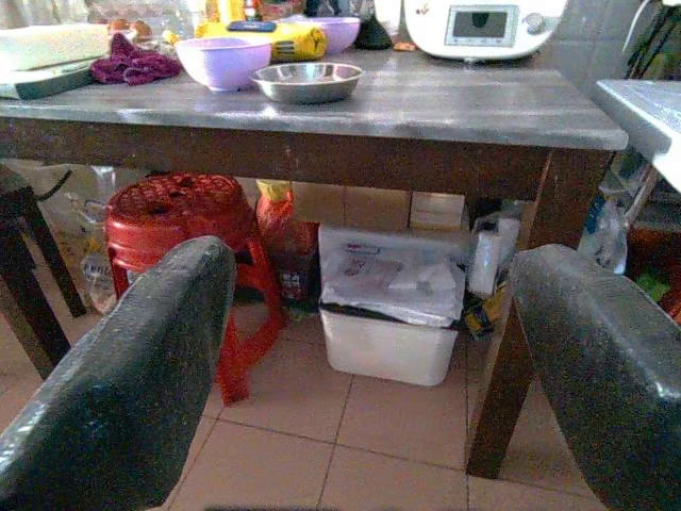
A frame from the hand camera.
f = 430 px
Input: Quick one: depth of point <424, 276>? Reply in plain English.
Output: 961 millimeters or so.
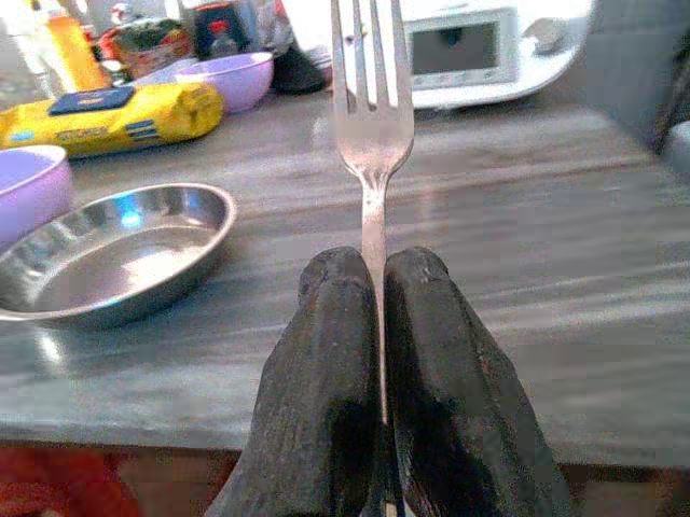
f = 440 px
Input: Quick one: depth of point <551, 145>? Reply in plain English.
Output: 388 millimeters or so.
